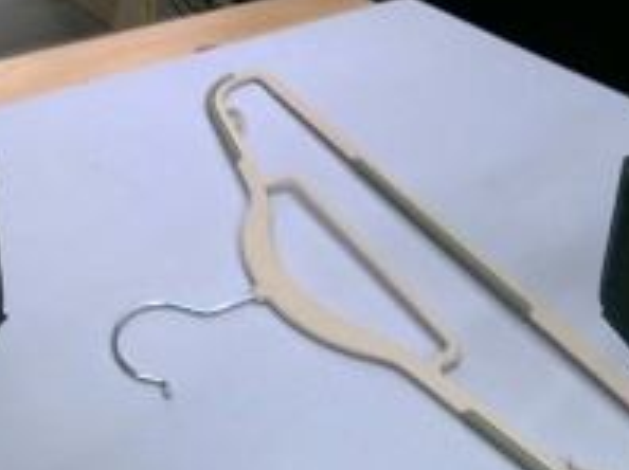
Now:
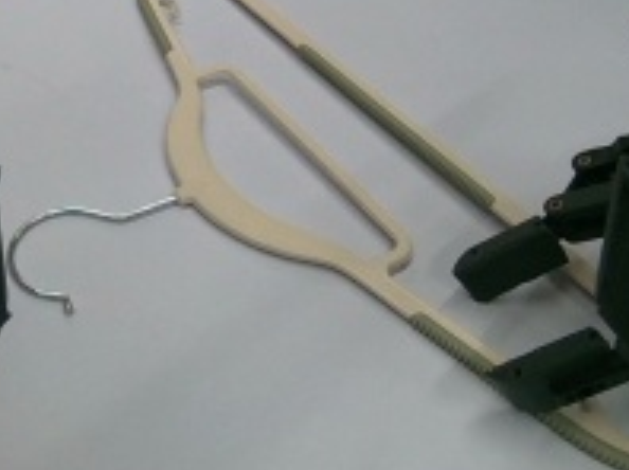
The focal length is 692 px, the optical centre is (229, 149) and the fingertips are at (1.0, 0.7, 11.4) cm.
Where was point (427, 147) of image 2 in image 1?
[470, 258]
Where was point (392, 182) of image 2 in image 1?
[440, 289]
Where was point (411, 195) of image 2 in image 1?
[459, 303]
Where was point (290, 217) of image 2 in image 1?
[353, 317]
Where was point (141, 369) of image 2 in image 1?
[231, 450]
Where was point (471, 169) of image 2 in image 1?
[510, 279]
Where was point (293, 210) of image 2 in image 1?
[355, 311]
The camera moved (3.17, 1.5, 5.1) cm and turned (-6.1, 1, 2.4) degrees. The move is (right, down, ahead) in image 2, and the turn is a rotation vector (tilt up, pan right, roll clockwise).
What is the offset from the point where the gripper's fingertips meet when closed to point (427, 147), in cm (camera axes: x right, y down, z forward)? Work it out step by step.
Same point in image 1: (470, 258)
Lens distortion: small
Without the rotation = (470, 258) rotated by (6.1, -1, -2.4) degrees = (457, 173)
Parallax in x = 457 - 427 = 30 px
Pixels from centre = 457 - 229 = 228 px
Depth = (focal length * move right - pixels from centre * move ahead) / parallax = (692 * 3.17 - 228 * 5.1) / 30 = (2193.64 - 1162.8) / 30 = 1030.84 / 30 = 34.4 cm
Right of the camera = (x - centre x) * depth / focal length = (427 - 229) * 34.4 / 692 = 9.8 cm
Down from the camera = (y - centre y) * depth / focal length = (147 - 149) * 34.4 / 692 = -0.1 cm
Offset = (right, down, depth) - fingertips = (9.8, -0.1, 34.4) - (1.0, 0.7, 11.4) = (8.8, -0.8, 23.0) cm
Would closing now pinch that exact spot? no
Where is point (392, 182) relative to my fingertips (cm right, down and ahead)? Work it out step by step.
Same point in image 1: (440, 289)
Lens distortion: small
Without the rotation = (440, 289) rotated by (6.1, -1, -2.4) degrees = (428, 205)
Parallax in x = 428 - 392 = 36 px
Pixels from centre = 428 - 229 = 199 px
Depth = (focal length * move right - pixels from centre * move ahead) / parallax = (692 * 3.17 - 199 * 5.1) / 36 = (2193.64 - 1014.9) / 36 = 1178.74 / 36 = 32.7 cm
Right of the camera = (x - centre x) * depth / focal length = (392 - 229) * 32.7 / 692 = 7.7 cm
Down from the camera = (y - centre y) * depth / focal length = (182 - 149) * 32.7 / 692 = 1.6 cm
Offset = (right, down, depth) - fingertips = (7.7, 1.6, 32.7) - (1.0, 0.7, 11.4) = (6.7, 0.9, 21.3) cm
Would closing now pinch that exact spot? no
